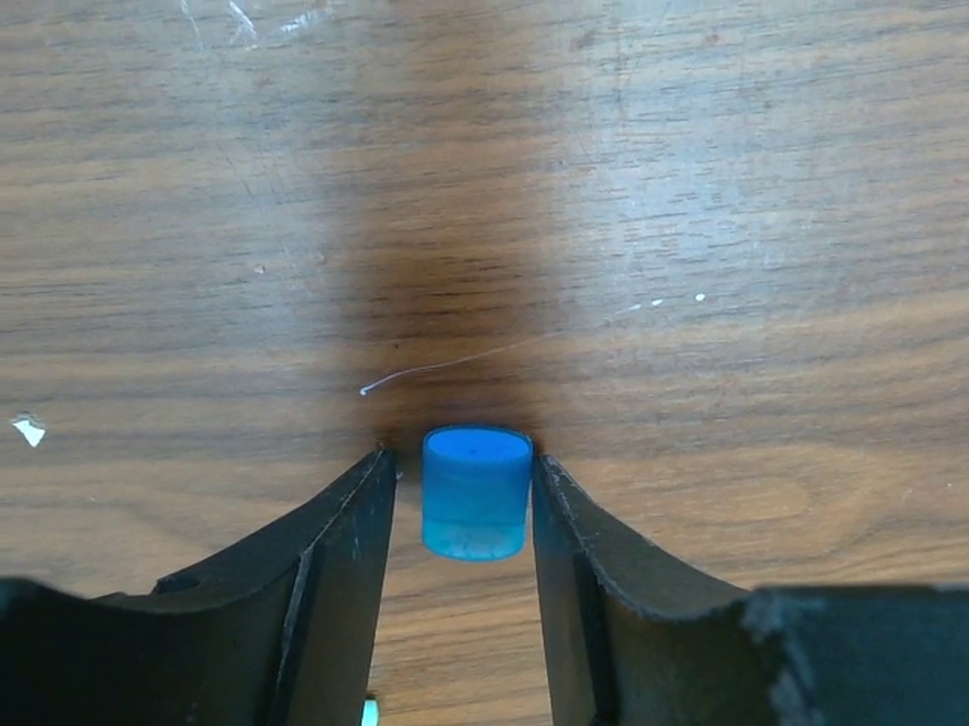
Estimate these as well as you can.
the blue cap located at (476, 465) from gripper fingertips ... 1.1 centimetres
